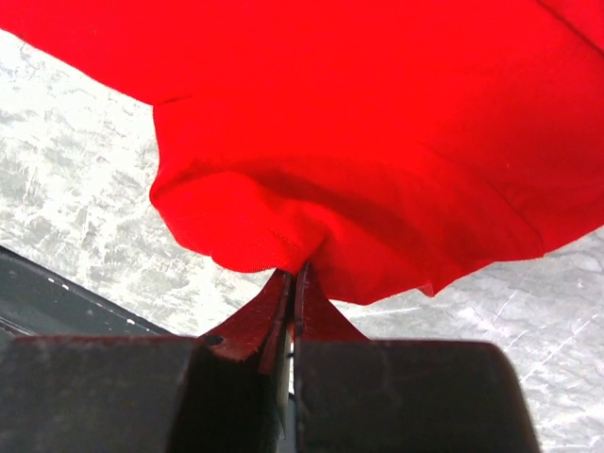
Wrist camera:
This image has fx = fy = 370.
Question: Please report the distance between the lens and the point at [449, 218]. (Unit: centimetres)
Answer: From where the picture was taken, the point at [449, 218] is about 17.6 centimetres away.

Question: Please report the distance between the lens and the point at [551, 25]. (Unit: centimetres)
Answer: From where the picture was taken, the point at [551, 25] is about 13.9 centimetres away.

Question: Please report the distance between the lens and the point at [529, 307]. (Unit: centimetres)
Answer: From where the picture was taken, the point at [529, 307] is about 20.1 centimetres away.

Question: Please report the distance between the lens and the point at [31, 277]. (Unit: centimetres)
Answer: From where the picture was taken, the point at [31, 277] is about 26.6 centimetres away.

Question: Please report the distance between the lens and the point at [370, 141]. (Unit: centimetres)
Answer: From where the picture was taken, the point at [370, 141] is about 17.1 centimetres away.

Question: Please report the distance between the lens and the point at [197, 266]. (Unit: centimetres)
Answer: From where the picture was taken, the point at [197, 266] is about 23.2 centimetres away.

